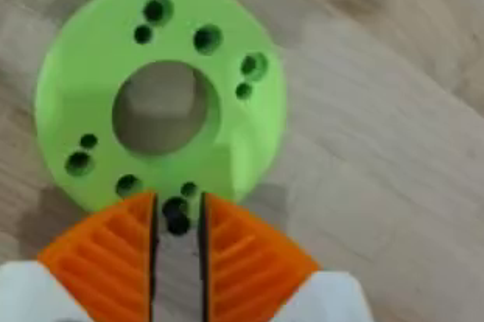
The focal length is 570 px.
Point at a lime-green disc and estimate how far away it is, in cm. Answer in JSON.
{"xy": [156, 21], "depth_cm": 19.7}
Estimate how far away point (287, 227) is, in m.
0.245
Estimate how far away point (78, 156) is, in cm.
20.6
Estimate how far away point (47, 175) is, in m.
0.218
